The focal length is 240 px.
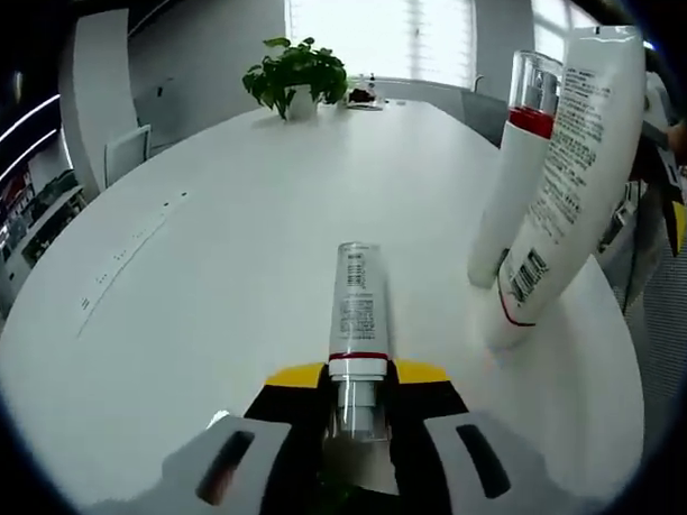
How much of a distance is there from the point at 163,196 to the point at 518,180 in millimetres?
475

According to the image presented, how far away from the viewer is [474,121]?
4.171 feet

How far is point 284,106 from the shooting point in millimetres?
672

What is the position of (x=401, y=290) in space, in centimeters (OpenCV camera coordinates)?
(4.1, 2.3, 16.6)

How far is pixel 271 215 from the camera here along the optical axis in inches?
9.63

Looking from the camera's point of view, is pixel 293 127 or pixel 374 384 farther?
pixel 293 127

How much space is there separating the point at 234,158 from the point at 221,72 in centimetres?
243.0

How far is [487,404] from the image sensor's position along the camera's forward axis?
0.098 meters

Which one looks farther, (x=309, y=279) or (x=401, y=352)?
(x=309, y=279)

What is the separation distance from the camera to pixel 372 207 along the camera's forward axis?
0.821 feet

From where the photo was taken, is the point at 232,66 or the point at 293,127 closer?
the point at 293,127

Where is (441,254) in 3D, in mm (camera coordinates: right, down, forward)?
(85, -3, 192)

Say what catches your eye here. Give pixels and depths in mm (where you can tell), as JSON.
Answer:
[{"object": "tall tube", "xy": [568, 165]}, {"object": "desk", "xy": [203, 267], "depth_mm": 188}]

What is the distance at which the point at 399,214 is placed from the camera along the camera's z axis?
0.783 feet

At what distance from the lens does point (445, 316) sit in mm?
146

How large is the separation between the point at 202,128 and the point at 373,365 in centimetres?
307.3

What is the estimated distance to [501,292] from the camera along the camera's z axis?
113mm

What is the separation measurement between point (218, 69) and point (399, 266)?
2.864 m
